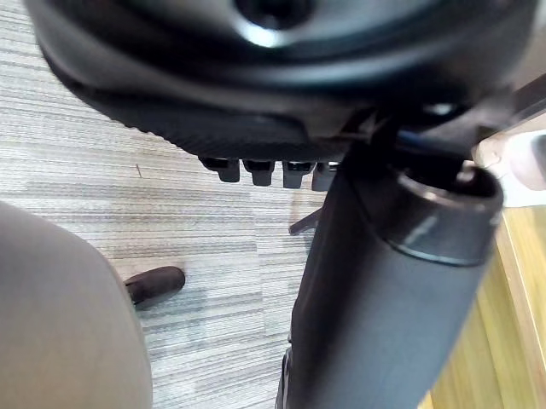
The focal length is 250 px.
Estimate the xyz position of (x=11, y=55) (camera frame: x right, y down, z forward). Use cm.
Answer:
(-54.6, -32.5, 48.5)

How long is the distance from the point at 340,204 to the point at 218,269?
564 millimetres

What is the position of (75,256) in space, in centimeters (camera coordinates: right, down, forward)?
(-9.7, 1.8, 11.8)

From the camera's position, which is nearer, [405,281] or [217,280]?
[405,281]

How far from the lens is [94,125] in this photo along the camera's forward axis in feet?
1.73

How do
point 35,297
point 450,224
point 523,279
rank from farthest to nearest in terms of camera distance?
1. point 523,279
2. point 35,297
3. point 450,224

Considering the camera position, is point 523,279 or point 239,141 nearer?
point 239,141

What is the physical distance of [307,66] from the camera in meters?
0.04

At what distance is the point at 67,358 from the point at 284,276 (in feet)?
1.87

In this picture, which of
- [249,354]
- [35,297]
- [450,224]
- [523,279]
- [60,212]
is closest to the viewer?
[450,224]

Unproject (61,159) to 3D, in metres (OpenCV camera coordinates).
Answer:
(-0.430, -0.112, 0.489)

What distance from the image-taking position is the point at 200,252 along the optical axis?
1.852 ft

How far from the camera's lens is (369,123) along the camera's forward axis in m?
0.05

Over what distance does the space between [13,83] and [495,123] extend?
29.64 inches

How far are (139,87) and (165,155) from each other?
0.60 m

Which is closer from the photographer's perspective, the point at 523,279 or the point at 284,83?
the point at 284,83

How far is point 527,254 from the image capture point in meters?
0.28

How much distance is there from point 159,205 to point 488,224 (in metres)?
0.59

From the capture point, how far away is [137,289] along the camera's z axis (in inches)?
18.05

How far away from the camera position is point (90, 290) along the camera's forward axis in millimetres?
115

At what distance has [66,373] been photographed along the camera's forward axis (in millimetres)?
83

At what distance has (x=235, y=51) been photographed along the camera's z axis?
0.128 feet

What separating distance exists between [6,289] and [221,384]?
54.8 centimetres
